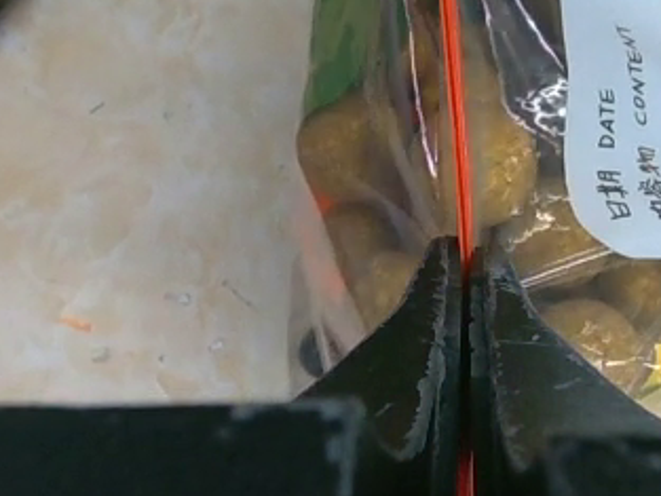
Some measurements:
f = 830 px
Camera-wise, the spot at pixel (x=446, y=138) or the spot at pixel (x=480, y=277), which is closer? The spot at pixel (x=480, y=277) is in front.
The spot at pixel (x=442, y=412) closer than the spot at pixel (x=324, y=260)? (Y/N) Y
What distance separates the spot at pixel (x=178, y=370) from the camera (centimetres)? It's 35.9 cm away.
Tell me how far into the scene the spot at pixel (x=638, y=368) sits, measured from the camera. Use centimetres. Roughly 16.4 cm from the viewpoint.
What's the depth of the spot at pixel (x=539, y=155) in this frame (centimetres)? The camera is 16.0 cm from the spot at pixel (x=539, y=155).
